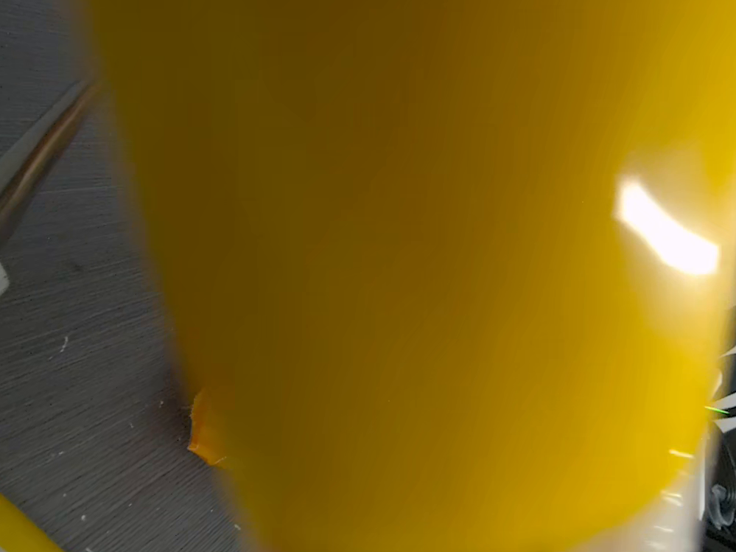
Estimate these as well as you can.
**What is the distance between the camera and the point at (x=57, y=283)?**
435 mm

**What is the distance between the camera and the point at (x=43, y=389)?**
395 mm

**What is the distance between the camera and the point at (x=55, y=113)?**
256 mm

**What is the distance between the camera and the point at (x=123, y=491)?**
394 mm

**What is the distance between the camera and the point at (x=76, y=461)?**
386 mm

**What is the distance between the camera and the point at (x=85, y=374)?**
416 mm

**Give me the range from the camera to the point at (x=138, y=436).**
419 mm

